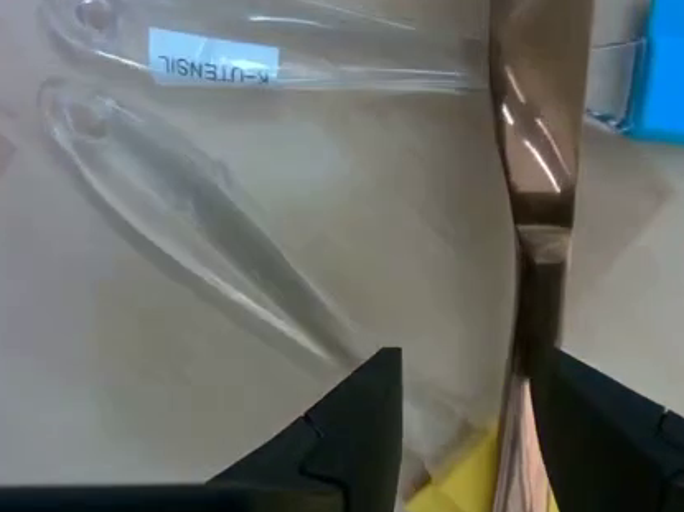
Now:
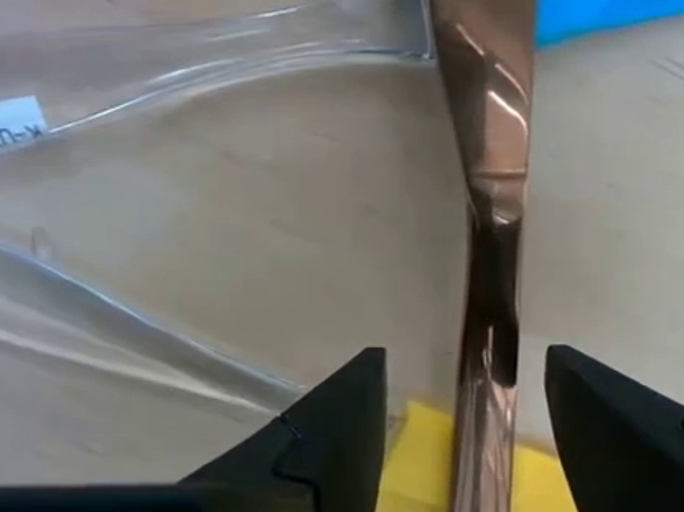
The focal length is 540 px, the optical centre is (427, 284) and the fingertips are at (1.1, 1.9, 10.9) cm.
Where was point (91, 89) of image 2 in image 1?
[324, 59]
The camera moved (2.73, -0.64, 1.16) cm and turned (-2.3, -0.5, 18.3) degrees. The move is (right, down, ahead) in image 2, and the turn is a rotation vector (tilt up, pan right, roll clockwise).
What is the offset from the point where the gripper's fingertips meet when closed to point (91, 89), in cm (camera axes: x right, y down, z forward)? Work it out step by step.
In image 1: (324, 59)
Lens distortion: small
With the camera's turn undone = (324, 59) rotated by (2.3, 0.5, -18.3) degrees = (257, 78)
Parallax in x = 257 - 91 = 166 px
Pixels from centre = 257 - 427 = -170 px
Depth = (focal length * move right - pixels from centre * move ahead) / parallax = (540 * 2.73 - (-170) * 1.16) / 166 = (1474.2 - (-197.2)) / 166 = 1671.4 / 166 = 10.1 cm
Right of the camera = (x - centre x) * depth / focal length = (91 - 427) * 10.1 / 540 = -6.3 cm
Down from the camera = (y - centre y) * depth / focal length = (89 - 284) * 10.1 / 540 = -3.6 cm
Offset = (right, down, depth) - fingertips = (-6.3, -3.6, 10.1) - (1.1, 1.9, 10.9) = (-7.4, -5.5, -0.8) cm
Would closing now pinch that exact spot? no
